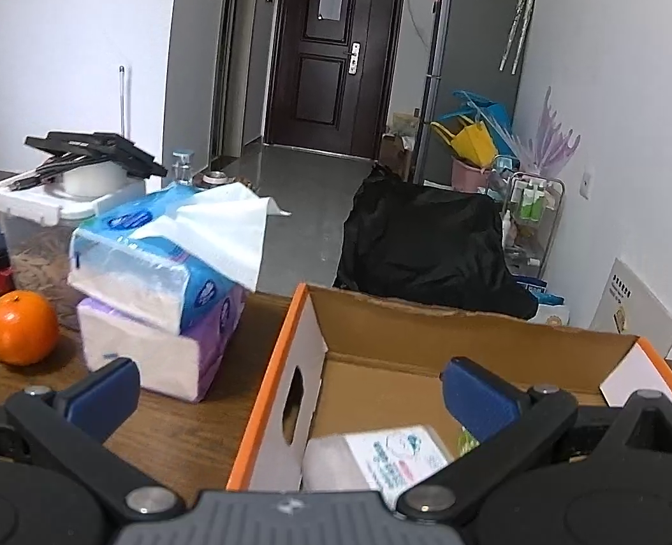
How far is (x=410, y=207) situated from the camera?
1451 millimetres

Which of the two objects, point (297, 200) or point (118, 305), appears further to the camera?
point (297, 200)

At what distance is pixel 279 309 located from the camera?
0.48 m

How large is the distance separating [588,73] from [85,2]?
2.65 meters

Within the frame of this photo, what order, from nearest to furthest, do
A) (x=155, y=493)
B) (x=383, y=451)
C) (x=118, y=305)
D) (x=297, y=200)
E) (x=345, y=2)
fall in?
(x=155, y=493)
(x=383, y=451)
(x=118, y=305)
(x=297, y=200)
(x=345, y=2)

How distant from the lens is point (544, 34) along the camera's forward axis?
2.18 m

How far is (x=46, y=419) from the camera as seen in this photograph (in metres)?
0.08

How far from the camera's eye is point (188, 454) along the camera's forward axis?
0.968 feet

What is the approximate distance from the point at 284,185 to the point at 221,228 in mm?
3199

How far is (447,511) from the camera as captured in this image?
61 millimetres

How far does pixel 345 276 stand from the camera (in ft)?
3.90

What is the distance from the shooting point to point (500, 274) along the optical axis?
4.486 ft

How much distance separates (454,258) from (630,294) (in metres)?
0.57

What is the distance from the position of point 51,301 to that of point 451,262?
4.071 ft

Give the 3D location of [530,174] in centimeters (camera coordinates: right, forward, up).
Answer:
(81.8, 184.1, 39.4)

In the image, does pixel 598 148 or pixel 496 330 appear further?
pixel 598 148

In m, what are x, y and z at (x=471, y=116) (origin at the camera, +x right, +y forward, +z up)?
(0.782, 2.528, 0.869)
